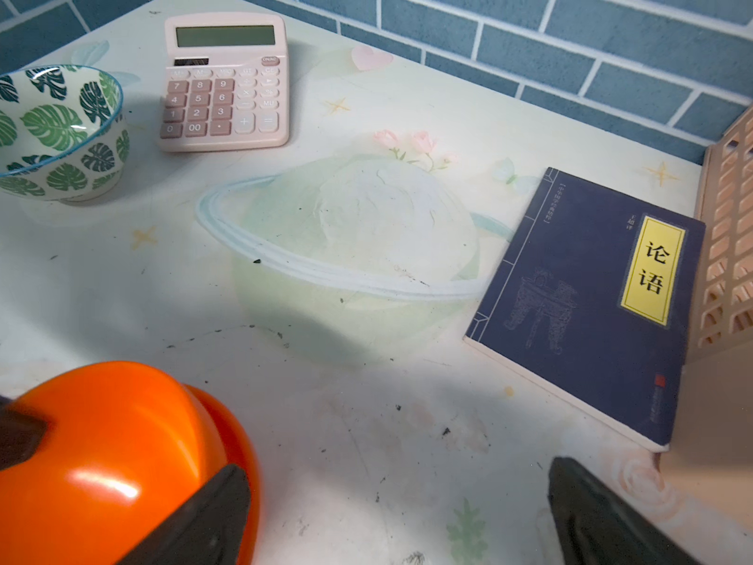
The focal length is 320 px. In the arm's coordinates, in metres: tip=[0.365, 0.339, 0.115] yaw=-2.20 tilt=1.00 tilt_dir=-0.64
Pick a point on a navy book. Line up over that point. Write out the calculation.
Navy book: at (581, 316)
Going straight down, the gripper lands at: (388, 484)
Gap right in the picture ≈ 0.136 m
Gap up in the picture ≈ 0.099 m
Picture right, in the arm's axes = (cos(yaw), sin(yaw)) = (cos(-2.20), sin(-2.20)) = (-0.589, -0.808)
Picture up, in the arm's axes = (-sin(yaw), cos(yaw)) = (0.808, -0.589)
Move = gap right * picture right + gap up * picture up = 0.136 * (-0.589, -0.808) + 0.099 * (0.808, -0.589) = (0.000, -0.168) m
Goal = tip + move = (0.365, 0.339) + (0.000, -0.168) = (0.365, 0.171) m
Length of the move = sqrt(0.000^2 + (-0.168)^2) = 0.168 m
Lined up before moving (within 0.02 m)? 0.168 >= 0.02, so no
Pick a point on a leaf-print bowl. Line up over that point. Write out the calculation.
Leaf-print bowl: at (35, 138)
Going straight down, the gripper lands at: (388, 484)
Gap right in the picture ≈ -0.304 m
Gap up in the picture ≈ 0.235 m
Picture right, in the arm's axes = (cos(yaw), sin(yaw)) = (cos(-2.20), sin(-2.20)) = (-0.589, -0.808)
Picture up, in the arm's axes = (-sin(yaw), cos(yaw)) = (0.808, -0.589)
Move = gap right * picture right + gap up * picture up = -0.304 * (-0.589, -0.808) + 0.235 * (0.808, -0.589) = (0.369, 0.107) m
Goal = tip + move = (0.365, 0.339) + (0.369, 0.107) = (0.734, 0.446) m
Length of the move = sqrt(0.369^2 + 0.107^2) = 0.384 m
Lined up before moving (within 0.02 m)? 0.384 >= 0.02, so no
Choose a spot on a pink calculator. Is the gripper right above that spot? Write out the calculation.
Pink calculator: at (227, 63)
Going straight down, the gripper lands at: (388, 484)
Gap right in the picture ≈ -0.168 m
Gap up in the picture ≈ 0.341 m
Picture right, in the arm's axes = (cos(yaw), sin(yaw)) = (cos(-2.20), sin(-2.20)) = (-0.589, -0.808)
Picture up, in the arm's axes = (-sin(yaw), cos(yaw)) = (0.808, -0.589)
Move = gap right * picture right + gap up * picture up = -0.168 * (-0.589, -0.808) + 0.341 * (0.808, -0.589) = (0.374, -0.065) m
Goal = tip + move = (0.365, 0.339) + (0.374, -0.065) = (0.739, 0.274) m
Length of the move = sqrt(0.374^2 + (-0.065)^2) = 0.380 m
Lined up (within 0.02 m)? 0.380 >= 0.02, so no
